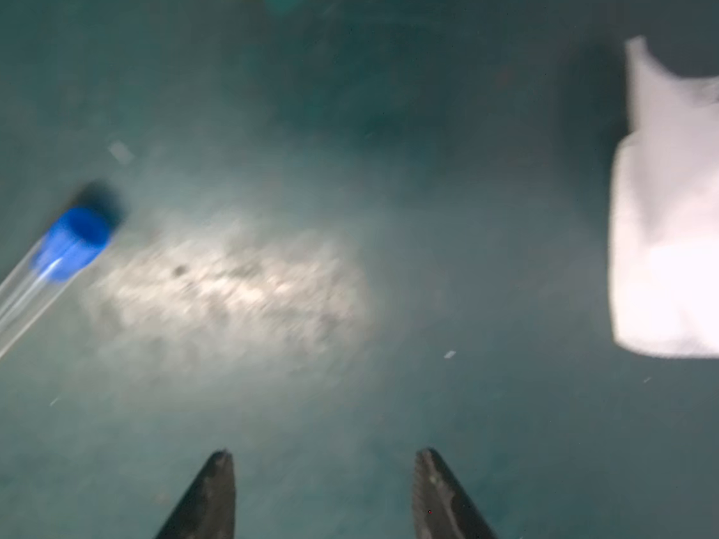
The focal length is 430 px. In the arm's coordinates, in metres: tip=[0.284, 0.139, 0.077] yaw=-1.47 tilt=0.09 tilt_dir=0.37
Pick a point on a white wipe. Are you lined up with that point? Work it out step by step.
White wipe: pixel (705, 233)
Spot straight below the gripper: (334, 313)
Offset right in the image ≈ 0.115 m
Offset up in the image ≈ 0.035 m
Image right, in the arm's axes = (cos(yaw), sin(yaw)) = (cos(-1.47), sin(-1.47)) = (0.101, -0.995)
Image up, in the arm's axes = (-sin(yaw), cos(yaw)) = (0.995, 0.101)
Move = offset right × image right + offset up × image up = 0.115 × (0.101, -0.995) + 0.035 × (0.995, 0.101) = (0.046, -0.111) m
Goal = tip + move = (0.284, 0.139) + (0.046, -0.111) = (0.330, 0.028) m
Distance to move = √(0.046² + (-0.111)²) = 0.120 m
Lined up (within 0.02 m)? 0.120 ≥ 0.02, so no
